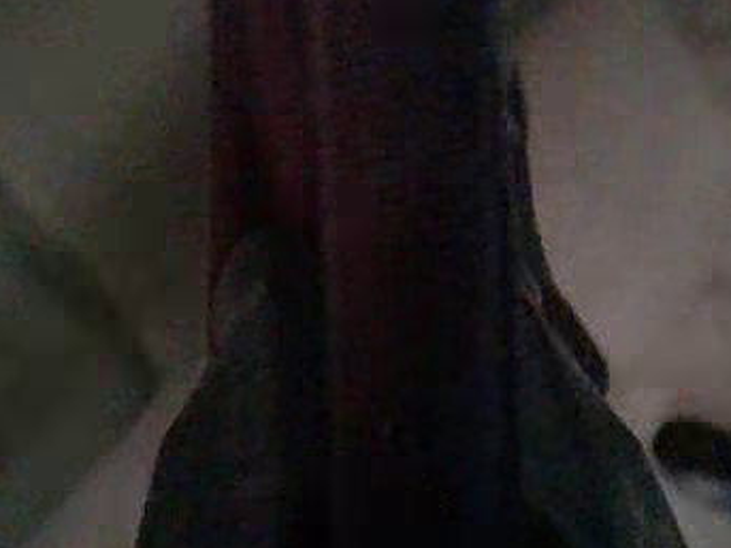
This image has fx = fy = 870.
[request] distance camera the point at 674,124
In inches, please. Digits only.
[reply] 37.1
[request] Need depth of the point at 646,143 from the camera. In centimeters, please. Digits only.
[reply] 93.4
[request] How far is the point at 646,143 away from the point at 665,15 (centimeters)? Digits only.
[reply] 18.3
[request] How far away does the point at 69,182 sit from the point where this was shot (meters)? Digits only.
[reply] 0.562
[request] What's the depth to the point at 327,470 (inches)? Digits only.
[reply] 2.4
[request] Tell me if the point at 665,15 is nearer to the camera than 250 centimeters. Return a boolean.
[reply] true
